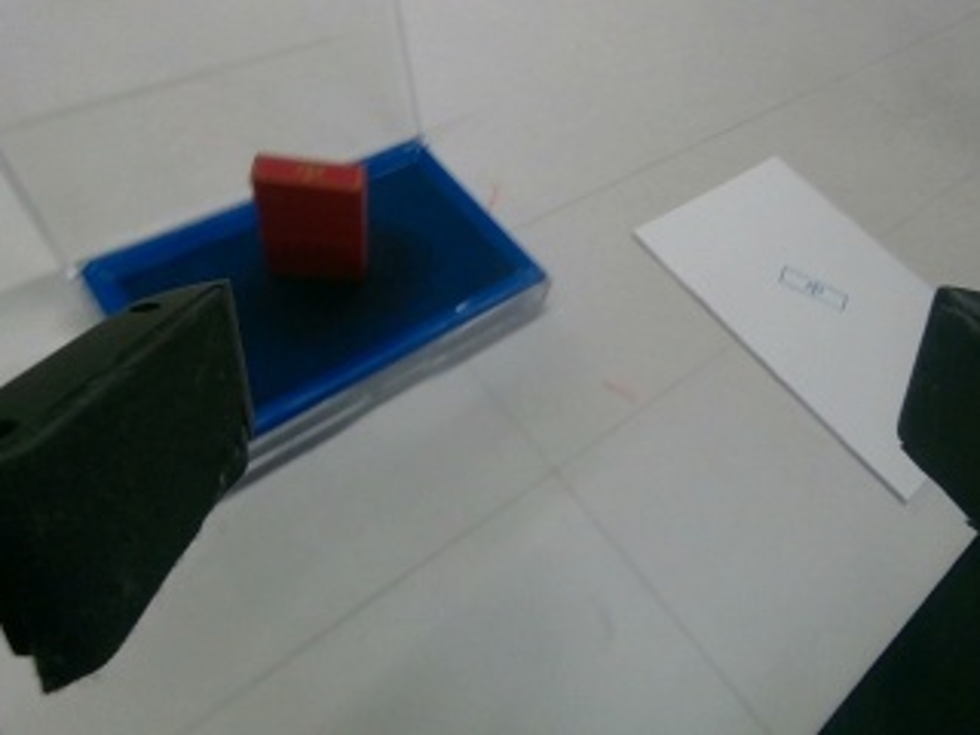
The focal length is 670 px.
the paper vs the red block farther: The paper.
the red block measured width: 1.3 inches.
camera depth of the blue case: 9.7 inches.
